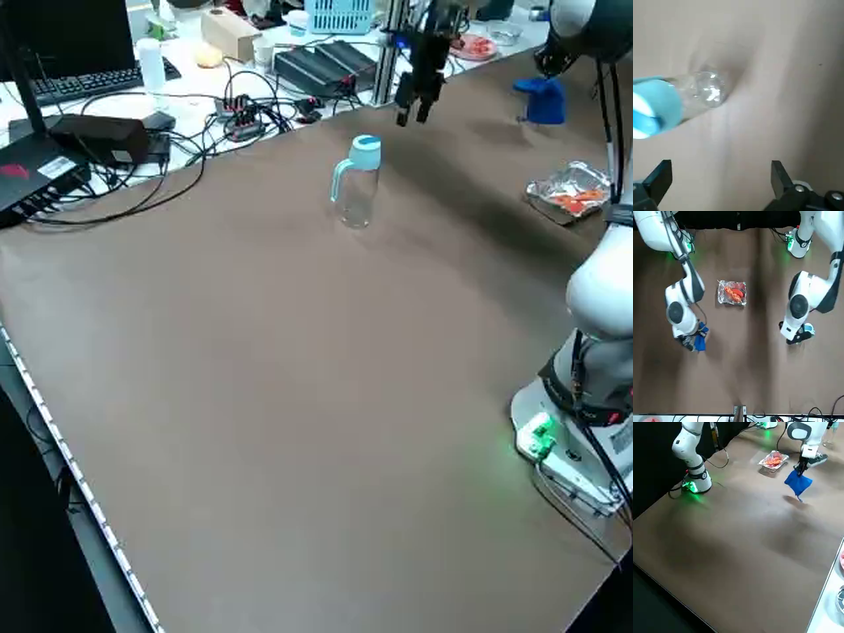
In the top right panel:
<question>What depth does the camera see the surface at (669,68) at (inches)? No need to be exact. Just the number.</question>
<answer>14</answer>
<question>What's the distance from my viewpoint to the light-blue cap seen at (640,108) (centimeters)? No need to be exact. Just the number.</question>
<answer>17</answer>
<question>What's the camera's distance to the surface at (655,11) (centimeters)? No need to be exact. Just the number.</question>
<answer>34</answer>
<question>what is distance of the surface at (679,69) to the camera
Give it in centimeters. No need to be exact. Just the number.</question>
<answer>36</answer>
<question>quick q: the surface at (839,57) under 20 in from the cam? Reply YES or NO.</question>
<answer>YES</answer>
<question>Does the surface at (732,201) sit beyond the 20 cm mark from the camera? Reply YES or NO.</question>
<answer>YES</answer>
